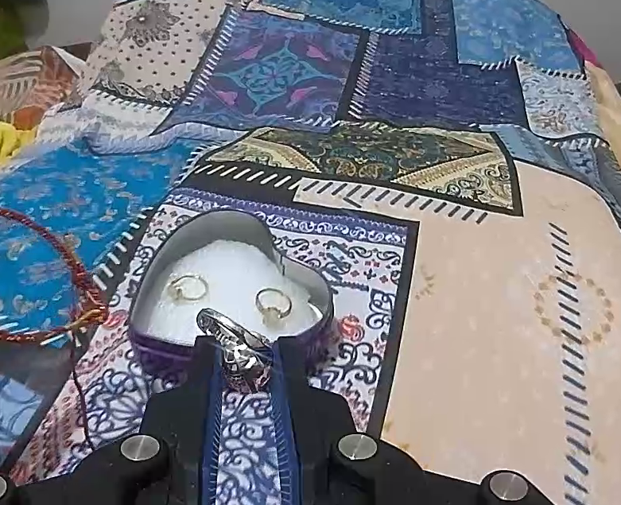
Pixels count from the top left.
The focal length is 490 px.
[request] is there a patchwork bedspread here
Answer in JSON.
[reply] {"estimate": true}
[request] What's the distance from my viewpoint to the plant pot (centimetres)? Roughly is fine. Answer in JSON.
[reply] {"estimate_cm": null}
